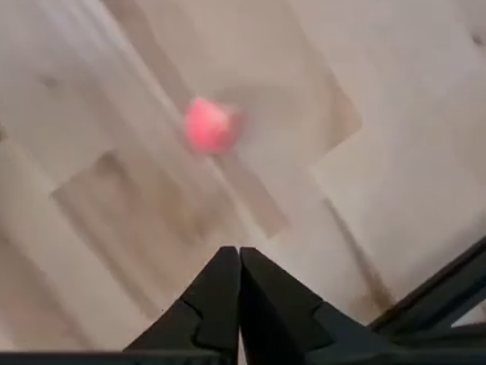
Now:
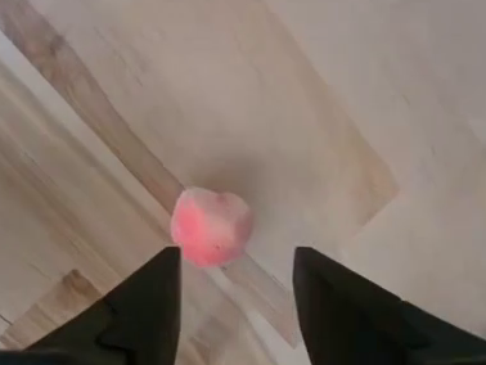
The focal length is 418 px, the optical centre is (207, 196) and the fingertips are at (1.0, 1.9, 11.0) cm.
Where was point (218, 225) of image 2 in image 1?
[216, 114]
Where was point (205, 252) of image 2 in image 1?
[204, 141]
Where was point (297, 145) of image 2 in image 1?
[283, 82]
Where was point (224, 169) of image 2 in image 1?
[227, 90]
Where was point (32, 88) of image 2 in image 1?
[101, 19]
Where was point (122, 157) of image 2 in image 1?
[155, 72]
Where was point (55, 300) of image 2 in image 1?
[95, 171]
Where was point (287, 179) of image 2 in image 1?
[274, 106]
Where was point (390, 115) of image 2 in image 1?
[358, 70]
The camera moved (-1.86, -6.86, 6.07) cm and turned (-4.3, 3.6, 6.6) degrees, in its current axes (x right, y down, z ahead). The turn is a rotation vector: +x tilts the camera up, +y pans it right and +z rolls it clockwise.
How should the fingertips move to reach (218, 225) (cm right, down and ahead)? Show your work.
In image 1: (216, 114)
Lens distortion: small
With the camera's turn undone = (216, 114) rotated by (4.3, -3.6, -6.6) degrees = (178, 82)
Disparity in y = 82 - 225 = -143 px
Pixels from centre = 82 - 196 = -114 px
Depth = (focal length * move down - pixels from centre * move ahead) / disparity = (418 * (-6.86) - (-114) * 6.07) / (-143) = (-2867.48 - (-691.98)) / (-143) = -2175.5 / (-143) = 15.2 cm
Right of the camera = (x - centre x) * depth / focal length = (218 - 207) * 15.2 / 418 = 0.4 cm
Down from the camera = (y - centre y) * depth / focal length = (225 - 196) * 15.2 / 418 = 1.1 cm
Offset = (right, down, depth) - fingertips = (0.4, 1.1, 15.2) - (1.0, 1.9, 11.0) = (-0.6, -0.8, 4.2) cm
Between the fingers? no
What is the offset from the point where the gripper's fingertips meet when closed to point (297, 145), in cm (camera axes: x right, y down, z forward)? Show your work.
In image 1: (283, 82)
Lens distortion: small
With the camera's turn undone = (283, 82) rotated by (4.3, -3.6, -6.6) degrees = (242, 42)
Disparity in y = 42 - 145 = -103 px
Pixels from centre = 42 - 196 = -154 px
Depth = (focal length * move down - pixels from centre * move ahead) / disparity = (418 * (-6.86) - (-154) * 6.07) / (-103) = (-2867.48 - (-934.78)) / (-103) = -1932.7 / (-103) = 18.8 cm
Right of the camera = (x - centre x) * depth / focal length = (297 - 207) * 18.8 / 418 = 4.0 cm
Down from the camera = (y - centre y) * depth / focal length = (145 - 196) * 18.8 / 418 = -2.3 cm
Offset = (right, down, depth) - fingertips = (4.0, -2.3, 18.8) - (1.0, 1.9, 11.0) = (3.0, -4.2, 7.8) cm
Between the fingers? no
